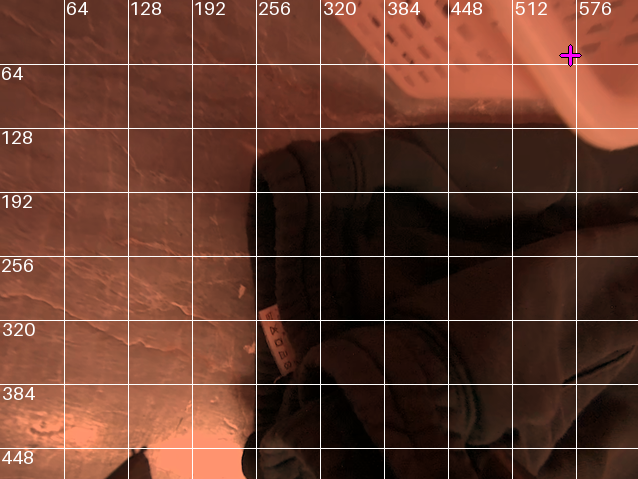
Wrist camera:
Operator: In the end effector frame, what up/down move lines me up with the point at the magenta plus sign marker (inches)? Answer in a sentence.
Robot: From the hand camera's perspective, the point at the magenta plus sign marker is offset from the gripper centerline by 3.8 inches up.
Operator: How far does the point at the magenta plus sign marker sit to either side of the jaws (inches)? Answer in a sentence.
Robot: The side-to-side move that centers the gripper on the point at the magenta plus sign marker is 2.6 inches right.
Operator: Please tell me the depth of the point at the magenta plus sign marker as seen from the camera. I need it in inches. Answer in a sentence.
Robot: The point at the magenta plus sign marker sits 3.4 inches from the camera.
